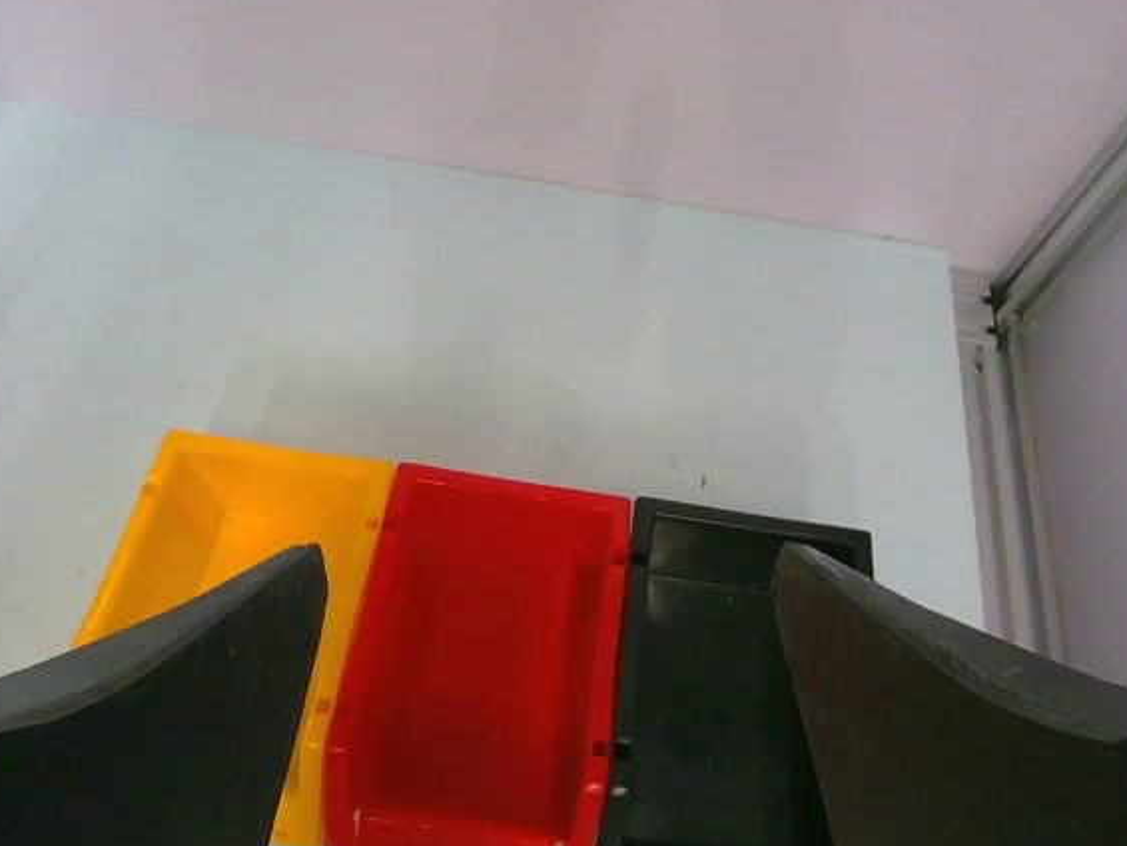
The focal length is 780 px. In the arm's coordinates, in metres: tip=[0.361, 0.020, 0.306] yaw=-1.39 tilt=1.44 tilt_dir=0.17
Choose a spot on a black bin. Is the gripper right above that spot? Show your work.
Black bin: at (715, 823)
Where the gripper would land: (523, 800)
Offset right in the image ≈ 0.097 m
Offset up in the image ≈ -0.011 m
Image right, in the arm's axes = (cos(yaw), sin(yaw)) = (cos(-1.39), sin(-1.39)) = (0.180, -0.984)
Image up, in the arm's axes = (-sin(yaw), cos(yaw)) = (0.984, 0.180)
Move = offset right × image right + offset up × image up = 0.097 × (0.180, -0.984) + (-0.011) × (0.984, 0.180) = (0.007, -0.097) m
Target = tip + move = (0.361, 0.020) + (0.007, -0.097) = (0.368, -0.077) m
Length of the move = √(0.007² + (-0.097)²) = 0.097 m
Lined up (within 0.02 m)? 0.097 ≥ 0.02, so no
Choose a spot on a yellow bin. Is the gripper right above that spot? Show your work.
Yellow bin: at (222, 503)
Where the gripper would land: (523, 800)
Offset right in the image ≈ -0.173 m
Offset up in the image ≈ 0.151 m
Image right, in the arm's axes = (cos(yaw), sin(yaw)) = (cos(-1.39), sin(-1.39)) = (0.180, -0.984)
Image up, in the arm's axes = (-sin(yaw), cos(yaw)) = (0.984, 0.180)
Move = offset right × image right + offset up × image up = -0.173 × (0.180, -0.984) + 0.151 × (0.984, 0.180) = (0.117, 0.197) m
Target = tip + move = (0.361, 0.020) + (0.117, 0.197) = (0.478, 0.217) m
Length of the move = √(0.117² + 0.197²) = 0.229 m
Lined up (within 0.02 m)? 0.229 ≥ 0.02, so no
